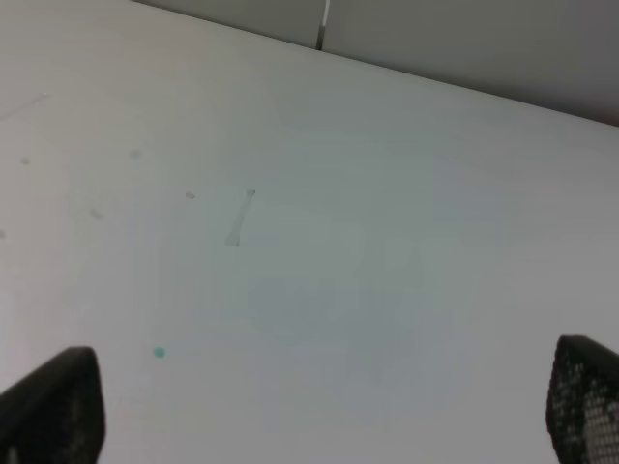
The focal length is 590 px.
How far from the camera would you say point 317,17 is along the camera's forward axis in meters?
0.640

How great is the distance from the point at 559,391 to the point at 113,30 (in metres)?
0.629

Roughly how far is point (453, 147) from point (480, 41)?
121 millimetres

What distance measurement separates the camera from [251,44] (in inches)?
25.98

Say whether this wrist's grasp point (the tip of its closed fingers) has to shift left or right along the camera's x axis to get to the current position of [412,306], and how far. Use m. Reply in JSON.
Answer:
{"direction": "right", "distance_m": 0.077}

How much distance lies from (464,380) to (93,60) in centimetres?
46.5

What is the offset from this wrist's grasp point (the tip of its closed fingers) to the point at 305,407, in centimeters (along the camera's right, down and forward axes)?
(-0.7, 8.7, 27.4)

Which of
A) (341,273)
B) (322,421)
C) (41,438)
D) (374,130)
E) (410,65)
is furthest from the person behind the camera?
(410,65)

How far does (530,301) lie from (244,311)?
23.3 centimetres

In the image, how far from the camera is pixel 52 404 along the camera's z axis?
0.341 feet

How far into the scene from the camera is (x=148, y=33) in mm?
643

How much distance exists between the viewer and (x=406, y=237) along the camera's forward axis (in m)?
0.508

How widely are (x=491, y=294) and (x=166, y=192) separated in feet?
0.926

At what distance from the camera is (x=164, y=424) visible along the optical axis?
0.374 meters

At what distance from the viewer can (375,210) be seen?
0.523 metres

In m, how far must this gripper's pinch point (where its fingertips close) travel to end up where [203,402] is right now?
0.288

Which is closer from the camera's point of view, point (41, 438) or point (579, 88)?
point (41, 438)

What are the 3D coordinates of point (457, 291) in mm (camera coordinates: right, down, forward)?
(119, 47, 478)

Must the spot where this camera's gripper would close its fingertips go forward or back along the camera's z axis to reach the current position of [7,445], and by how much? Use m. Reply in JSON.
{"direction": "back", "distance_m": 0.029}

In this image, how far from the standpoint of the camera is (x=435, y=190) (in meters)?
0.552

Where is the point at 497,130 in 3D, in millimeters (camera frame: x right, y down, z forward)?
(197, -109, 626)

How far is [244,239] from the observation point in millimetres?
480

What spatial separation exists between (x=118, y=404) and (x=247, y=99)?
0.333 m

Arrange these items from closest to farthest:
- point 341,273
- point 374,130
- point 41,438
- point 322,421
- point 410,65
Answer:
point 41,438 → point 322,421 → point 341,273 → point 374,130 → point 410,65

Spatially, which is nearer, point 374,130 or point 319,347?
point 319,347

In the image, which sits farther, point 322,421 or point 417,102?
point 417,102

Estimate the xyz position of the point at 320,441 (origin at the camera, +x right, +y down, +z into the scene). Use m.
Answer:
(0.006, 0.134, 0.381)
